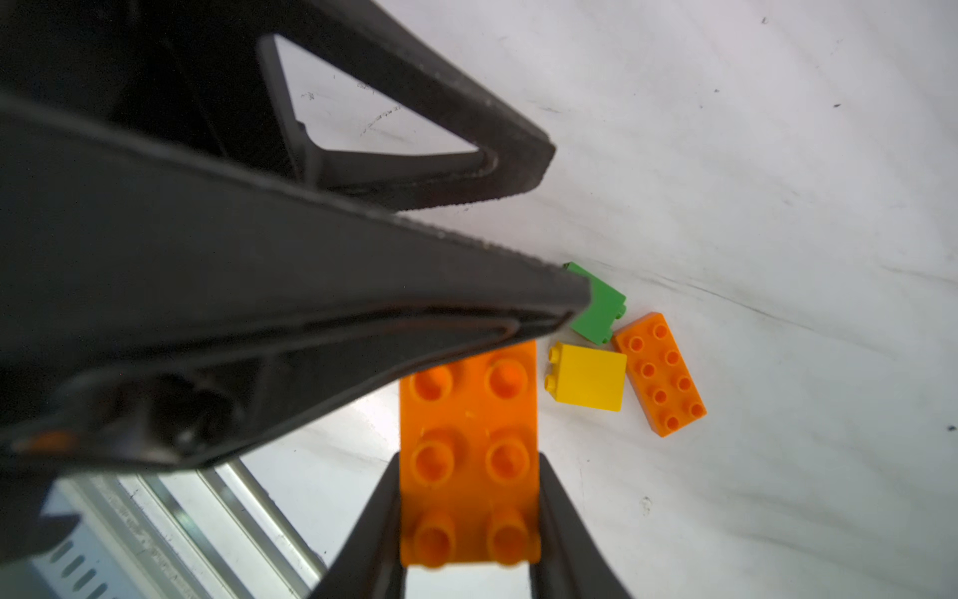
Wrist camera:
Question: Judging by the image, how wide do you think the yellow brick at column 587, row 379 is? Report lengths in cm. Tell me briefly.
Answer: The yellow brick at column 587, row 379 has a width of 4.3 centimeters.

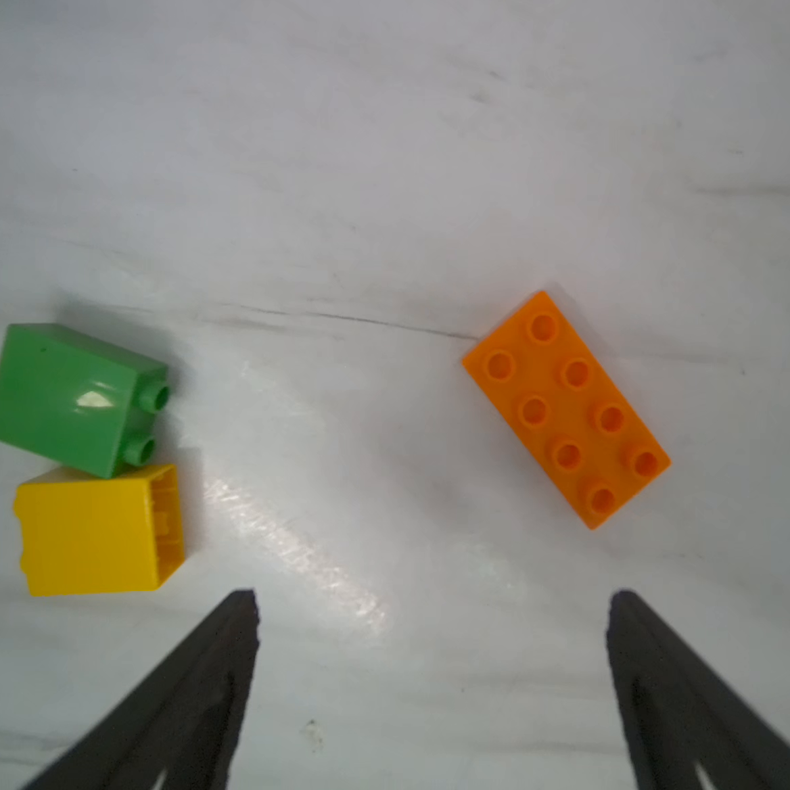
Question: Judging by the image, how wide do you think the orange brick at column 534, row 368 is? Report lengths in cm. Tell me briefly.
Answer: The orange brick at column 534, row 368 has a width of 3.1 centimeters.

